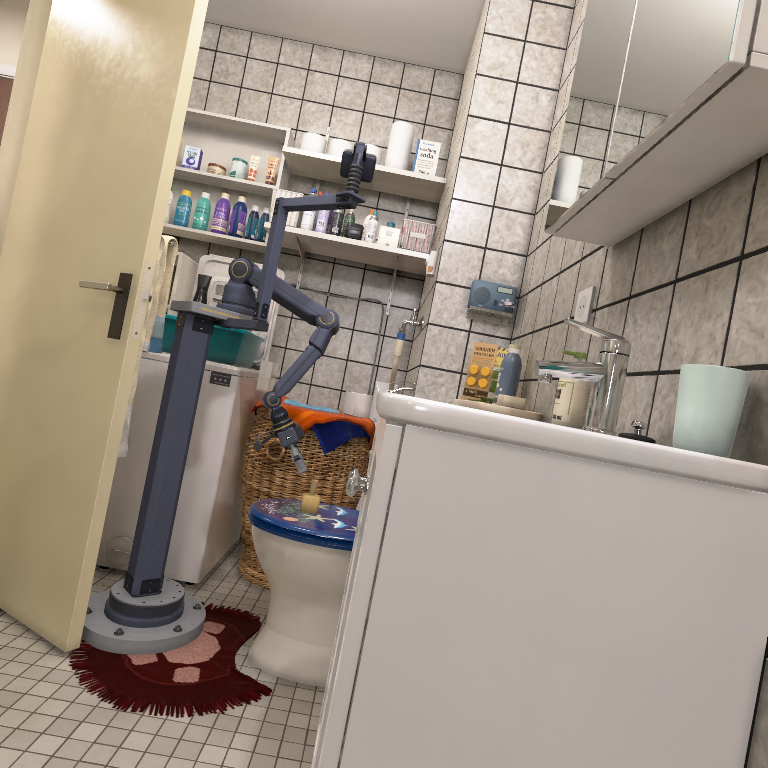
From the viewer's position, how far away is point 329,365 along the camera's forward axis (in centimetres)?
256.6

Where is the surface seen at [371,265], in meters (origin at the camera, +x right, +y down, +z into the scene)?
(-0.061, -0.581, 2.575)

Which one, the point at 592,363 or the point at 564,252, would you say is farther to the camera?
the point at 564,252

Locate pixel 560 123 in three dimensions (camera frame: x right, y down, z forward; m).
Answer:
(0.597, -0.881, 1.774)

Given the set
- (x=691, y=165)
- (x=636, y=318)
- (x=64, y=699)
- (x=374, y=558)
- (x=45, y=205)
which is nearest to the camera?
(x=374, y=558)

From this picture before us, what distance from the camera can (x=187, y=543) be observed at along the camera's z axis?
6.289 feet

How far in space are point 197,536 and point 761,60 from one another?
195.8 centimetres

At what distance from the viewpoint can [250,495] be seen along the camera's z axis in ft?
6.799

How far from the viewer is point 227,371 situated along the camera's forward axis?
1924 millimetres

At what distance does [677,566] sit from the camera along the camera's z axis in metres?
0.539

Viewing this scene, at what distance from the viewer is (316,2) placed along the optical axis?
2293mm

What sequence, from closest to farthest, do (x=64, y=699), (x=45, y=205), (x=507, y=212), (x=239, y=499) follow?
(x=64, y=699) < (x=45, y=205) < (x=507, y=212) < (x=239, y=499)

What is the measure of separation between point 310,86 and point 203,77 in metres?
0.524

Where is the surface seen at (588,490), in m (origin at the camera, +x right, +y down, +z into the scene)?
(0.210, 0.109, 0.539)

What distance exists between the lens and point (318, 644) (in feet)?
4.849

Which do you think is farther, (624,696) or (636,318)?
(636,318)

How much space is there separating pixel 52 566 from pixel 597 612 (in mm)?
1462

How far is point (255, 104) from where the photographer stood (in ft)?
8.438

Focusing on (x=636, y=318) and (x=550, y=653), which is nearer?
(x=550, y=653)

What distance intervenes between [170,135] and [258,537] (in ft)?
3.659

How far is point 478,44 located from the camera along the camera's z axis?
2.016 m

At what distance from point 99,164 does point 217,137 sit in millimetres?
1180

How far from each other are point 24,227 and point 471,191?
4.858ft
